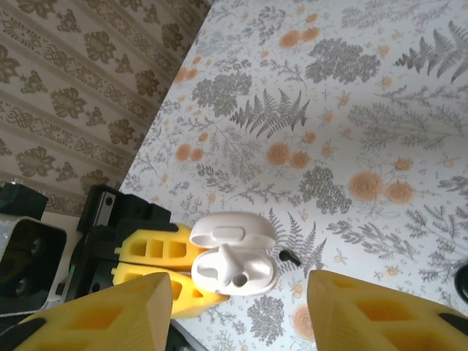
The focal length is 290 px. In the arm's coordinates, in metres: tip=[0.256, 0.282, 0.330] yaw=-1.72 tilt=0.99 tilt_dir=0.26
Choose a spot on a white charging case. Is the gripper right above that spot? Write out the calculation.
White charging case: at (234, 256)
Where the gripper would land: (375, 299)
Error right in the picture ≈ -0.021 m
Error up in the picture ≈ 0.015 m
Picture right, in the arm's axes = (cos(yaw), sin(yaw)) = (cos(-1.72), sin(-1.72)) = (-0.149, -0.989)
Picture up, in the arm's axes = (-sin(yaw), cos(yaw)) = (0.989, -0.149)
Move = error right × picture right + error up × picture up = -0.021 × (-0.149, -0.989) + 0.015 × (0.989, -0.149) = (0.018, 0.019) m
Goal = tip + move = (0.256, 0.282) + (0.018, 0.019) = (0.274, 0.301) m
Distance to move = √(0.018² + 0.019²) = 0.026 m
Lined up (within 0.02 m)? 0.026 ≥ 0.02, so no
